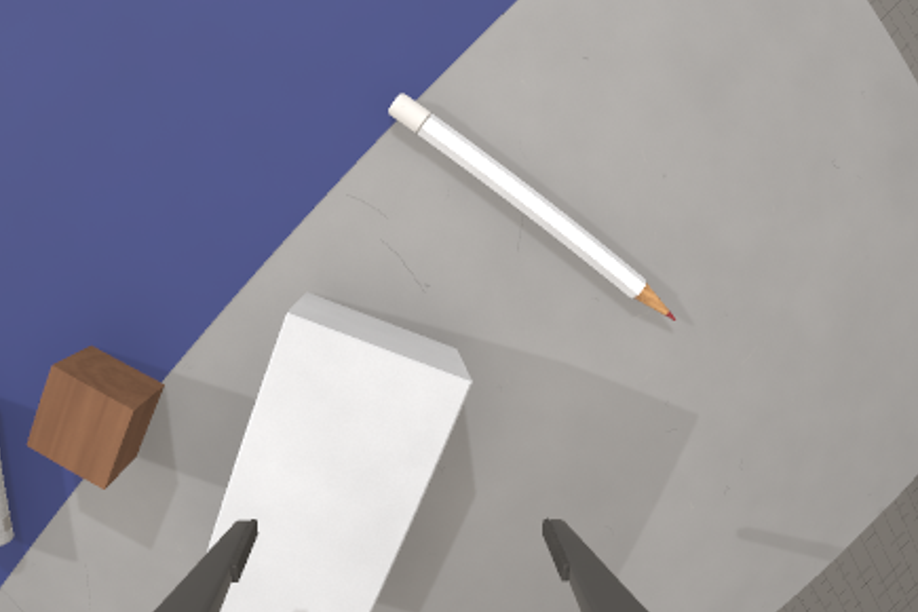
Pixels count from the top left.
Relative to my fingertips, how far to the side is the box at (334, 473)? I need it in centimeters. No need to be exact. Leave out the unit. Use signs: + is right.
-2
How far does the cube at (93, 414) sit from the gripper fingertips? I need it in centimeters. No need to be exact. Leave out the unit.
13
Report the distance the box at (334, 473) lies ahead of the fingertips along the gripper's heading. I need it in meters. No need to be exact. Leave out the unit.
0.05
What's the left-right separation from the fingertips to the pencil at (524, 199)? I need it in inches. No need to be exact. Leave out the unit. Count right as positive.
2
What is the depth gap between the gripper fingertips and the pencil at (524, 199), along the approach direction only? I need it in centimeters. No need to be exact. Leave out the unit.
9
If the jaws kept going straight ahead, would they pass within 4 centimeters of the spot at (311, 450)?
Yes.
